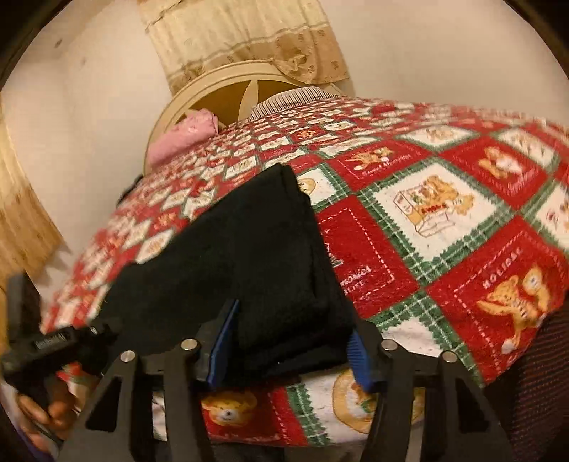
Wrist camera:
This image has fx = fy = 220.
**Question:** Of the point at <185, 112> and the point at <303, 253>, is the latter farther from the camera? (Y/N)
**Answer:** N.

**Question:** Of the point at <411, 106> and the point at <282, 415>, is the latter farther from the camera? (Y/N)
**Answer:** N.

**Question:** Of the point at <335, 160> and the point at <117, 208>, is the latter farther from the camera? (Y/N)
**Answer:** Y.

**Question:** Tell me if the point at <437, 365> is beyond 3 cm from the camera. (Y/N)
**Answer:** Y.

